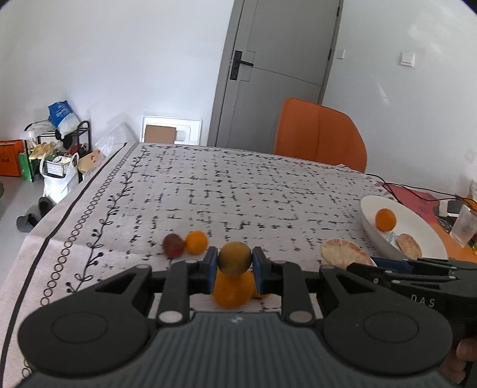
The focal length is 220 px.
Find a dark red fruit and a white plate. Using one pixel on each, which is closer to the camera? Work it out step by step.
Dark red fruit: at (173, 244), depth ≈ 21.7 cm
White plate: at (411, 224), depth ≈ 35.1 cm
Comparison: 21.7 < 35.1
Answer: dark red fruit
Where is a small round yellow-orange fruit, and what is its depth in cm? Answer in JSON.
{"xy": [386, 221], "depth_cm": 32.5}
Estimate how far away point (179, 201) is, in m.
0.308
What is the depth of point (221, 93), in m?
1.546
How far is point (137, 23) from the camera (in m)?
1.122
